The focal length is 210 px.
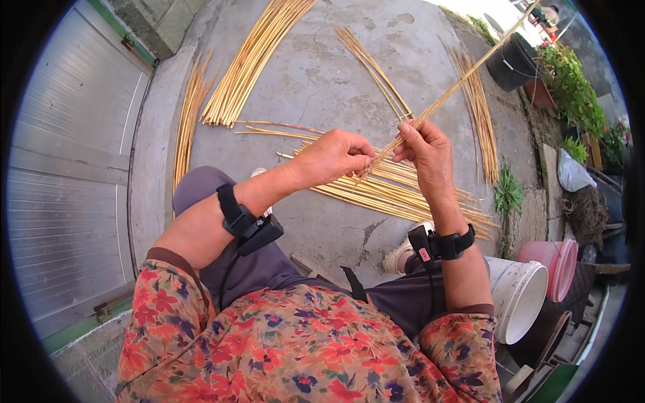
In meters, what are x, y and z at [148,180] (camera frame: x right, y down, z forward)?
(-0.696, -0.076, 0.607)

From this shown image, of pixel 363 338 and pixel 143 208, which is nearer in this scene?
pixel 363 338

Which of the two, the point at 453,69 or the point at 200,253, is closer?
the point at 200,253

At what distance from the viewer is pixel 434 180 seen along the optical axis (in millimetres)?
238

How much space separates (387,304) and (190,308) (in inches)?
14.07

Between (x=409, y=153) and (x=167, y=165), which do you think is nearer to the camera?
(x=409, y=153)

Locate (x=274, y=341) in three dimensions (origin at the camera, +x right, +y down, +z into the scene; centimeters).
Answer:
(-5.0, 14.7, 17.5)

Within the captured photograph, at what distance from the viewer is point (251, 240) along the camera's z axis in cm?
27.1

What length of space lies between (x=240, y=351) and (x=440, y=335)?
10.13 inches

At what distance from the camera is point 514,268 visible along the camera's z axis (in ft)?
1.477

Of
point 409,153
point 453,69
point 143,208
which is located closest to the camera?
point 409,153

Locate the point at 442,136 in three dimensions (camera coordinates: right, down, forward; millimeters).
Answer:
(160, -84, 236)

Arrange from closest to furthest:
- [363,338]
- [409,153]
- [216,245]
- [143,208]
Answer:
[363,338]
[216,245]
[409,153]
[143,208]

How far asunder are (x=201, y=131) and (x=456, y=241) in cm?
87.1

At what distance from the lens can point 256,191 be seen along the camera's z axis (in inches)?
9.11

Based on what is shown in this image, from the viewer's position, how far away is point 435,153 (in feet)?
0.770

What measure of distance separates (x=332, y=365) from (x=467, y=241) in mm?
232

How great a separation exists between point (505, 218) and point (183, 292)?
121.5cm

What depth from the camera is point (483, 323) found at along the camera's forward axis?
17.7 centimetres

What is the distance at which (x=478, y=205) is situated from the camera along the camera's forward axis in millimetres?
751

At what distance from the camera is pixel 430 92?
2.506 ft

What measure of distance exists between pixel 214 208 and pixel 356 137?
0.655ft

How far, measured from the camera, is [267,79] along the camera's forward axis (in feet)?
2.318
